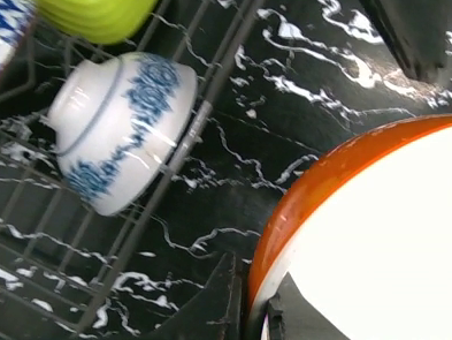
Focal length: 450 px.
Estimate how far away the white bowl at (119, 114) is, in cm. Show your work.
Real size ≈ 9.8 cm
Opposite edges: (72, 187), (159, 56)
Size in the image = √((159 - 72)² + (187 - 56)²) = 157 px
Depth = focal length · real size / size in the image = 450 · 9.8 / 157 = 28.1 cm
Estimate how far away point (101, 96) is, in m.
0.260
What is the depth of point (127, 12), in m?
0.340
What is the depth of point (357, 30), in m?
0.382
